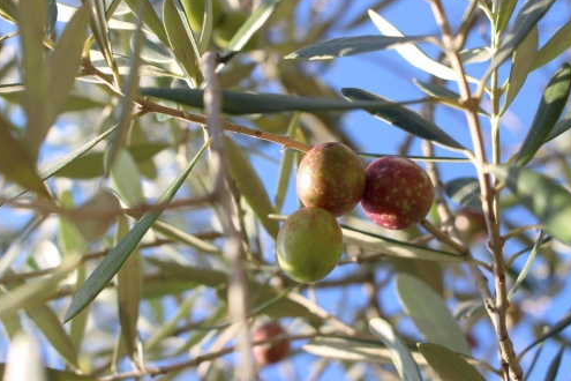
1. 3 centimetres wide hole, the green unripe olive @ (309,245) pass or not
yes
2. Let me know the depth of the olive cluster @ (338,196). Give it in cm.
24.4 centimetres
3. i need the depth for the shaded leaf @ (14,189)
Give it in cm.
24.0 centimetres
